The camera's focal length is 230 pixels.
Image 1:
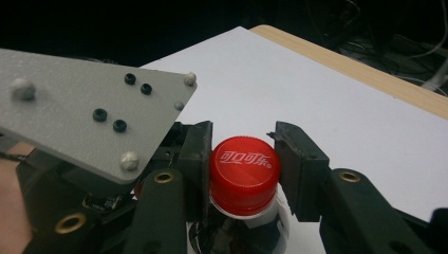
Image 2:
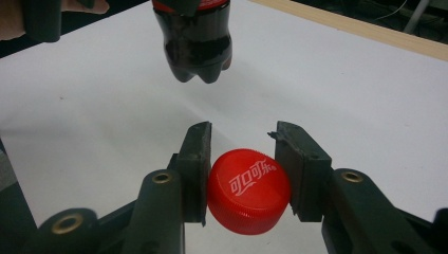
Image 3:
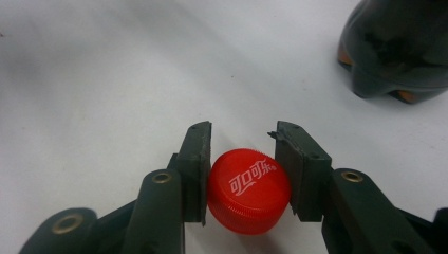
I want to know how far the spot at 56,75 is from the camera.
15.2cm

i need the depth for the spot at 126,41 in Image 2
42.5cm

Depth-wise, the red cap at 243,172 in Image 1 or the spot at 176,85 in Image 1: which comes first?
the spot at 176,85 in Image 1

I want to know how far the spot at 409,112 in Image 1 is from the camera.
36.7cm

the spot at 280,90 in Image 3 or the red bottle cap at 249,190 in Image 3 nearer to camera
the red bottle cap at 249,190 in Image 3

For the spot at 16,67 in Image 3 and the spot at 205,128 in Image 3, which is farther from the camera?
the spot at 16,67 in Image 3

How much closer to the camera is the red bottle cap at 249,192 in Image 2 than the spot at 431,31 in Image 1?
149.3cm

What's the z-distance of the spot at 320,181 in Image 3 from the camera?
7.2cm

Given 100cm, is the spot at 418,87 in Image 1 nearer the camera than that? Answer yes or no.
yes

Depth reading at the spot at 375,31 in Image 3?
10.6cm

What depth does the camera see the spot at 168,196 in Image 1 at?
7.4cm

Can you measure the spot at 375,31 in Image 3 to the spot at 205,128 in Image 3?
9.1cm

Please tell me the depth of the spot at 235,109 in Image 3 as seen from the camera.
13.1cm

